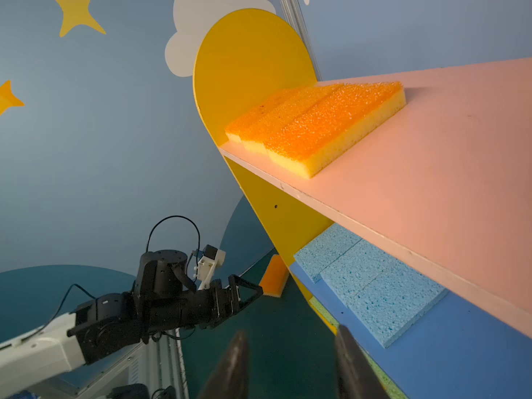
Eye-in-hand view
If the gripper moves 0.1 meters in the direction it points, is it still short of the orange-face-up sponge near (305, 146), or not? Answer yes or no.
Yes
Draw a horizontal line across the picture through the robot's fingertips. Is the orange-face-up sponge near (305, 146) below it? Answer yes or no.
No.
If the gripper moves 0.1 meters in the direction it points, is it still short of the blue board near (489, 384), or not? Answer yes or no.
No
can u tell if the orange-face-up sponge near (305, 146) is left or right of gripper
Right, I think.
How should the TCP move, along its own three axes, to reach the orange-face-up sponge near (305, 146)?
Go 0.017 meters to the right, 0.036 meters up and 0.128 meters forward.
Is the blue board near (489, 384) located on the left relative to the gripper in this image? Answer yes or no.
No
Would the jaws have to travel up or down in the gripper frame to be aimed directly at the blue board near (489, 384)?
In gripper coordinates, the vertical direction toward the blue board near (489, 384) is down.
